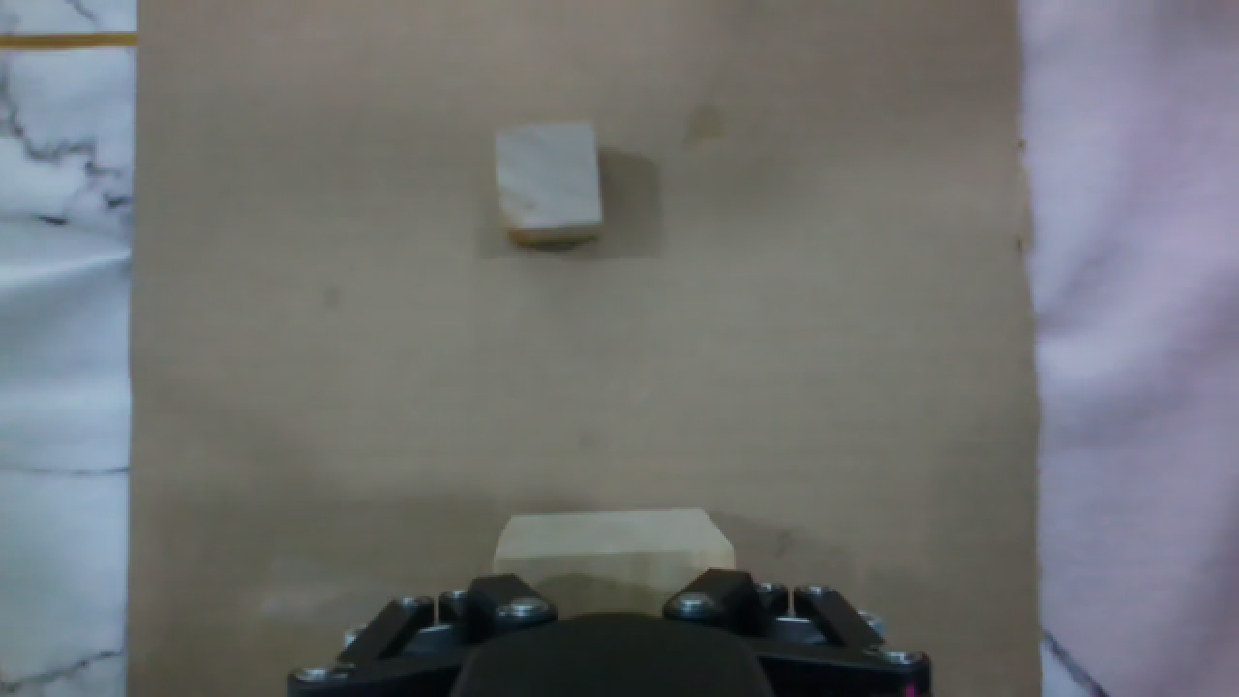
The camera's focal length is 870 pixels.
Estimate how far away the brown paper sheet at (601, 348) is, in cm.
28.2
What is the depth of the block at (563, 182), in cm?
25.6
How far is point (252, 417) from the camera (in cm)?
28.2
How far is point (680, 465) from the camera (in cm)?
28.3
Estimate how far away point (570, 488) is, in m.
0.282
